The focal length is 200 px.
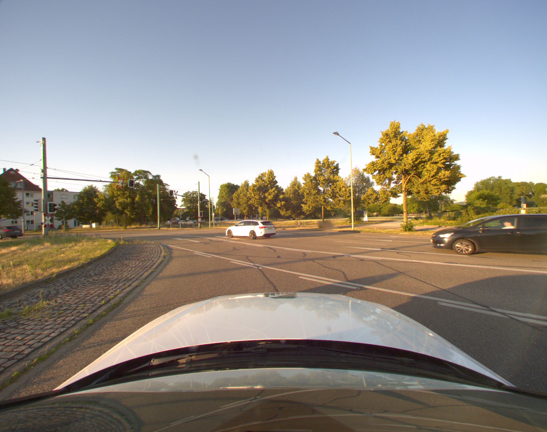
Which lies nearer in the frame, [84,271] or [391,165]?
[84,271]

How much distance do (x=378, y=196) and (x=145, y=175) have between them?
48.3 m

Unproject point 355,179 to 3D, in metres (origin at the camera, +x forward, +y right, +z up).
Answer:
(32.13, 12.30, 5.52)

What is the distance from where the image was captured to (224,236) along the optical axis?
722 inches

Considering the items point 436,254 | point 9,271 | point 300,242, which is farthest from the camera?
point 300,242

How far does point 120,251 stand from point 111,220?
5451cm

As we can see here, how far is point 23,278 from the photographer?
478cm

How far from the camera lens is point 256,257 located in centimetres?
799

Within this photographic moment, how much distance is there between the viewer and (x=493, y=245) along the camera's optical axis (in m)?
7.74

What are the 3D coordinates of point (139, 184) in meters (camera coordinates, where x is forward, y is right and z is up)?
(49.60, -33.32, 7.23)

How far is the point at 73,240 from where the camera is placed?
1384cm

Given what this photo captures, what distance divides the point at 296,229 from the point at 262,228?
1296 cm

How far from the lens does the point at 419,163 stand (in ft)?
55.7

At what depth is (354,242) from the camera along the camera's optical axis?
12400mm

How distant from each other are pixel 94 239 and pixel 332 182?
76.1 ft

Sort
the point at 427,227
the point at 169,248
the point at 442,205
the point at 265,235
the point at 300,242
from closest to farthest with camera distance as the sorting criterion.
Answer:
the point at 169,248, the point at 300,242, the point at 265,235, the point at 427,227, the point at 442,205

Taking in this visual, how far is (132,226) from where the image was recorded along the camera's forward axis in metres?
47.4

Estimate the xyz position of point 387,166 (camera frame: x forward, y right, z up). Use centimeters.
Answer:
(1819, 976, 426)

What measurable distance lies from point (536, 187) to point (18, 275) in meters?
114

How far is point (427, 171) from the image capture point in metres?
16.0

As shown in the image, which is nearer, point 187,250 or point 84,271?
point 84,271

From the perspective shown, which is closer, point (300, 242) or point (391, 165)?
point (300, 242)

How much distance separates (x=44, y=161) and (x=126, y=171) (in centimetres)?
3286
